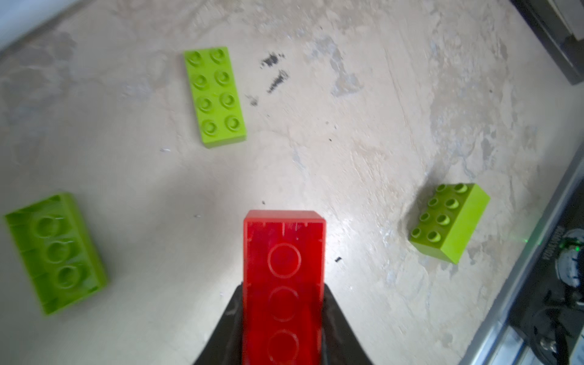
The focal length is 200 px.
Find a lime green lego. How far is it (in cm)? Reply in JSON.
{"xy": [441, 234], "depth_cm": 16.7}
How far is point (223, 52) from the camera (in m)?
0.148
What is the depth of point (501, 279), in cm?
20.8
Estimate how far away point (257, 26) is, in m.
0.179
